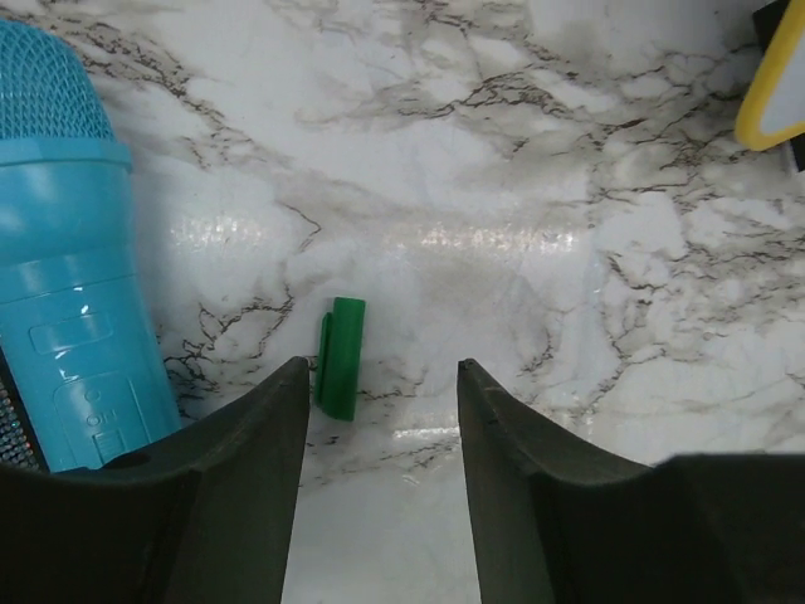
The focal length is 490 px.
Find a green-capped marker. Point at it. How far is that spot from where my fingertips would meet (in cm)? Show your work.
Where the fingertips would meet: pixel (384, 370), depth ≈ 14.9 cm
Green-capped marker: pixel (342, 326), depth ≈ 16.6 cm
Forward = object depth − fingertip depth = 16.6 − 14.9 = 1.7 cm
Right of the fingertips ≈ -1.5 cm
Down from the fingertips ≈ -1.3 cm
Distance = √(forward² + right² + down²) = √(1.7² + (-1.5)² + (-1.3)²) = 2.6 cm
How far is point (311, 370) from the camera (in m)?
0.17
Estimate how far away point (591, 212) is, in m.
0.20
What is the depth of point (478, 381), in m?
0.12
